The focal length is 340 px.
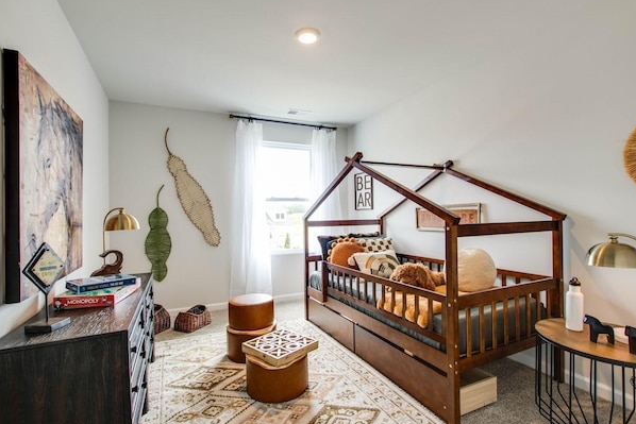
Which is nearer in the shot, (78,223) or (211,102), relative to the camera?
(78,223)

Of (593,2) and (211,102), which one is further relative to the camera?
(211,102)

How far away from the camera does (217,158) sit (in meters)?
4.28

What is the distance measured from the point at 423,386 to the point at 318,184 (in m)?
3.12

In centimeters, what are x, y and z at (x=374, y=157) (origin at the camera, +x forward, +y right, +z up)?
(442, 75, 71)

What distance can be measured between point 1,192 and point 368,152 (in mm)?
3836

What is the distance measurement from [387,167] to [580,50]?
228cm

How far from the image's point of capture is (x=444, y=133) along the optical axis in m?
3.31

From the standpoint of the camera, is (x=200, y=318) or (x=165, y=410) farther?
(x=200, y=318)

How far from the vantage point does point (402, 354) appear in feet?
7.31

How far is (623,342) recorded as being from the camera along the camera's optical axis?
164cm

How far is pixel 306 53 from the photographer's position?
270 centimetres

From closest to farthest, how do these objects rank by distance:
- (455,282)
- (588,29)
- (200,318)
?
(455,282) < (588,29) < (200,318)

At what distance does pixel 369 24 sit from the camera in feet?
7.51

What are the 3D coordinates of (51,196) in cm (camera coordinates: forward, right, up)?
(177, -138, 8)

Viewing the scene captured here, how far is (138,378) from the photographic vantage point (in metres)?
1.71

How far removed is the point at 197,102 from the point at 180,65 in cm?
98

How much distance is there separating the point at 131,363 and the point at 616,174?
286 cm

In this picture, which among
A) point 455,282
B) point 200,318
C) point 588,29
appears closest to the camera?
point 455,282

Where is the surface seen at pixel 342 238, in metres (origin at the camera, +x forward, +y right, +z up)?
(3.67, 0.28, -0.29)

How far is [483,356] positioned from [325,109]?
318 centimetres

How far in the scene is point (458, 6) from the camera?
6.90ft

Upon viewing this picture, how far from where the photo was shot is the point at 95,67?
2925 mm
